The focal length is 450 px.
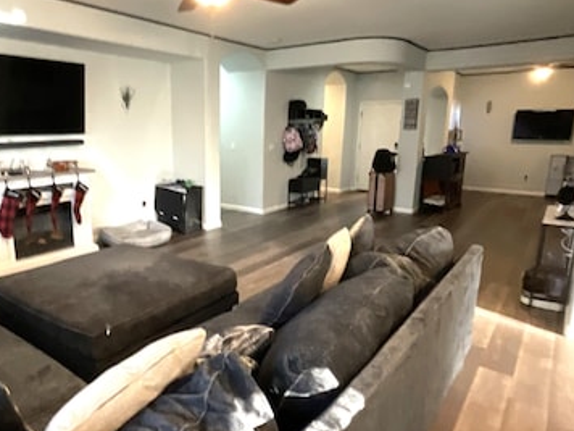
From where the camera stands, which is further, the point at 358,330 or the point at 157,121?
the point at 157,121

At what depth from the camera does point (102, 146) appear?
16.4 ft

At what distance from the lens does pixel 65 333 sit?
1982mm

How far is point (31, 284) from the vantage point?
234cm

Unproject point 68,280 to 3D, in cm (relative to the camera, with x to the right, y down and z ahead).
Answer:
(-127, 37, 242)

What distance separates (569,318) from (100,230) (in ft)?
14.8

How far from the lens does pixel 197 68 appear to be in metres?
5.43

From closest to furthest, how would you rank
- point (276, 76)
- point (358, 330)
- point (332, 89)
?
point (358, 330) < point (276, 76) < point (332, 89)

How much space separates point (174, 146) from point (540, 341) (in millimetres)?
4529

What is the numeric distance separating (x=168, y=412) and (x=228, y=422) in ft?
0.44

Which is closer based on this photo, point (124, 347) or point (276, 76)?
point (124, 347)

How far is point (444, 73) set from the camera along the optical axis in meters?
8.03

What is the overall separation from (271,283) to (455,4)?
10.0ft

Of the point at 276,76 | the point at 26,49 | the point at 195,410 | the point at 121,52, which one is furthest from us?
the point at 276,76

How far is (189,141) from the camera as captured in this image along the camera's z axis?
18.8 feet

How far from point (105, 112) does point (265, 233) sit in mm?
2449

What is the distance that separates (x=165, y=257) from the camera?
2.89 metres

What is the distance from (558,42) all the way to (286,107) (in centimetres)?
358

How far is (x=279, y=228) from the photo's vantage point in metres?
6.01

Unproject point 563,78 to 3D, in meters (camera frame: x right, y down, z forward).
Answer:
(4.75, -2.42, 8.72)

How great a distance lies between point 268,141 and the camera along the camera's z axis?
6880mm

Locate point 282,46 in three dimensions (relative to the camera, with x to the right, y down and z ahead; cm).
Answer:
(-11, -236, 629)
